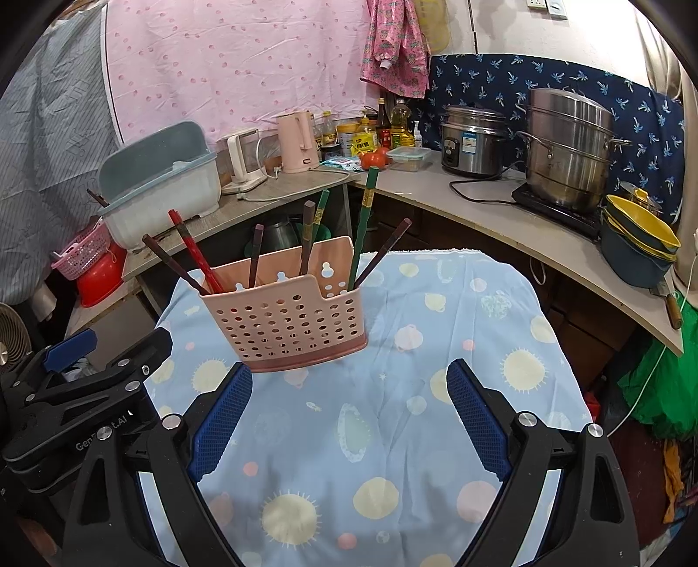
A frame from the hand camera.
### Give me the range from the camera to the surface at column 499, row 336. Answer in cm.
34.6

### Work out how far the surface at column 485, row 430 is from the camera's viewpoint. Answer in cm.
7.5

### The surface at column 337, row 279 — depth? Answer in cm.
36.5

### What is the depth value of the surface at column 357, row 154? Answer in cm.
102.4

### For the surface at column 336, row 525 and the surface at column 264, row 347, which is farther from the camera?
surface at column 264, row 347

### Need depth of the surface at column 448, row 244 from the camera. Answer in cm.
79.8

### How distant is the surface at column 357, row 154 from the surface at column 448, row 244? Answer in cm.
55.8

